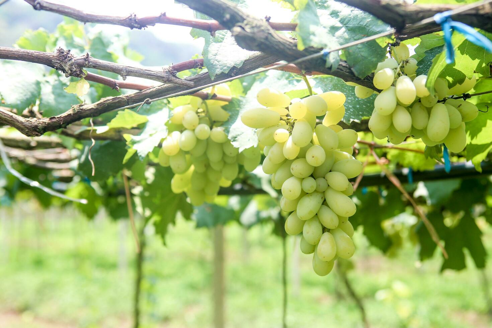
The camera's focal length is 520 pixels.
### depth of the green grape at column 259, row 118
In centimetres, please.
Around 48.1 centimetres

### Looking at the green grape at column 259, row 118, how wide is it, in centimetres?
Around 1.8 centimetres

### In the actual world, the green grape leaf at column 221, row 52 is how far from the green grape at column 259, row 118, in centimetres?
Around 8.1 centimetres

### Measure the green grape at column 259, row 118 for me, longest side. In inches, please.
Around 1.4 inches

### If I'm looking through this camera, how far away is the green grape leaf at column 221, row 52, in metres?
Around 0.507 metres

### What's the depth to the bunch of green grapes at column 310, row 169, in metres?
Around 0.479 metres

